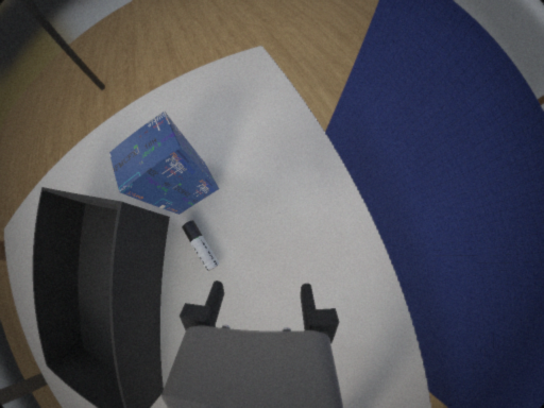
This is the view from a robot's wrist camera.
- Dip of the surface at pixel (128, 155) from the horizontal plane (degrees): 0
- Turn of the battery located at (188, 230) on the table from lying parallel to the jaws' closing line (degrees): 55
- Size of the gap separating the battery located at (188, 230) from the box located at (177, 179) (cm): 2
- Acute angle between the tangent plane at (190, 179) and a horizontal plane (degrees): 90
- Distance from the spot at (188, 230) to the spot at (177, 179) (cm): 8
